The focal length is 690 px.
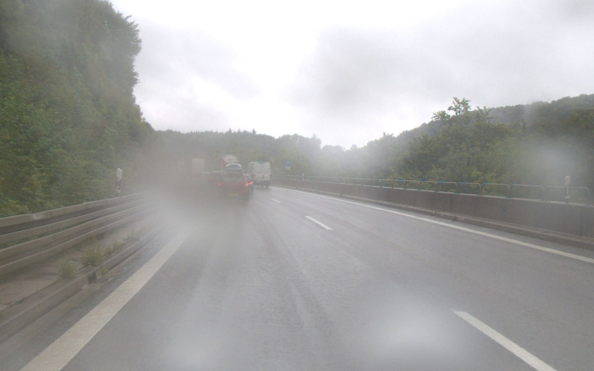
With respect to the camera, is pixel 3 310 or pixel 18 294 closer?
pixel 3 310

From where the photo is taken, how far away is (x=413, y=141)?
5709 cm

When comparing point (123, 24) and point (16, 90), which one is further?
point (123, 24)

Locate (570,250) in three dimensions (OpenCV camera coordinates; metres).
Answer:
(5.67, 1.30, 14.62)

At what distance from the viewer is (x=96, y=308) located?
7877 millimetres

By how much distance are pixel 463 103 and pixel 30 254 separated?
154 ft

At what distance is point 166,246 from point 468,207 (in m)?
13.5

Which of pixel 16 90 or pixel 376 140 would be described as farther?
pixel 376 140

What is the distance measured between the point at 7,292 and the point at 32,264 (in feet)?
5.31

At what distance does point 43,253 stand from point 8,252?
57 cm

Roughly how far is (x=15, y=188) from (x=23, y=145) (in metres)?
3.34

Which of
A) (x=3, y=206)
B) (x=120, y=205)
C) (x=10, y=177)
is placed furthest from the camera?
(x=120, y=205)

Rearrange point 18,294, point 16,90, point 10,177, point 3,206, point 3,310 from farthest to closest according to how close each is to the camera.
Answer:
point 16,90 > point 10,177 > point 3,206 > point 18,294 > point 3,310

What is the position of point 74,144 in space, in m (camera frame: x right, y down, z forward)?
(-5.99, -1.04, 18.47)

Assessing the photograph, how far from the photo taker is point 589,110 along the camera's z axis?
120 ft

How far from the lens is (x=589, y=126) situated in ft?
122

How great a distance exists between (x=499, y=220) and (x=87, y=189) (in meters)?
13.5

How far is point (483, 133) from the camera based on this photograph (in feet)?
166

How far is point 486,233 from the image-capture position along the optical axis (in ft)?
61.1

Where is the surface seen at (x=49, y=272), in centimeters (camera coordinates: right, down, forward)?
(-344, 115, 956)

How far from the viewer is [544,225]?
61.4ft

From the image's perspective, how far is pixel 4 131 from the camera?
14853 mm

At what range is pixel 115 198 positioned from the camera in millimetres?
16836
